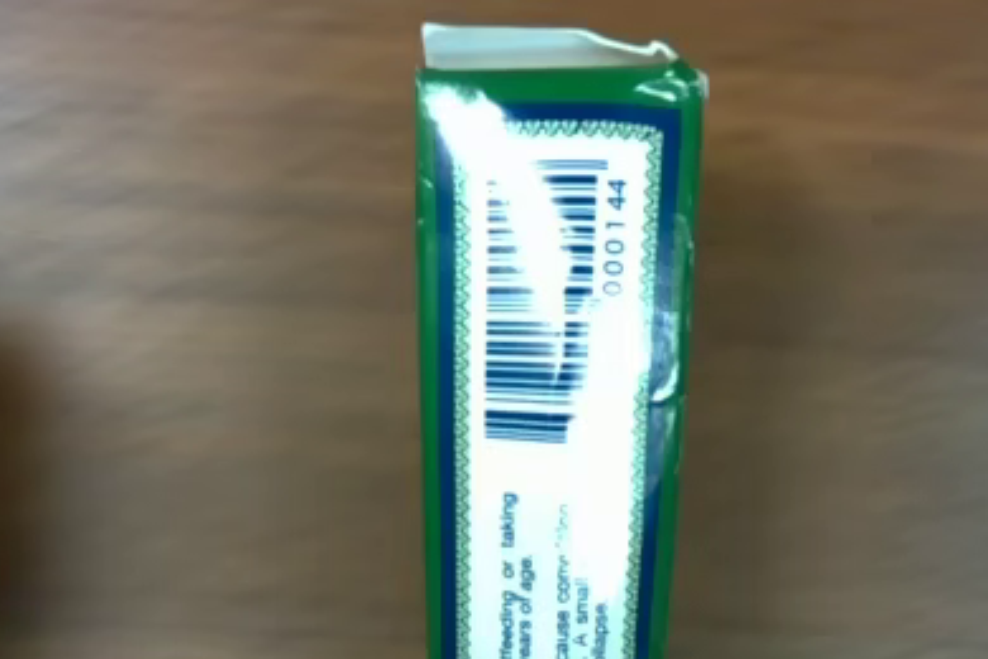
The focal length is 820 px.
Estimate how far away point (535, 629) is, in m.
0.077
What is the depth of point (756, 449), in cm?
10.7
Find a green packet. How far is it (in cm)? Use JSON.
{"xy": [561, 110], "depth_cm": 6.7}
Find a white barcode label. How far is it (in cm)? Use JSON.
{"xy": [556, 193], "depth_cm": 6.8}
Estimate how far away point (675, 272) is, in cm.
7.0
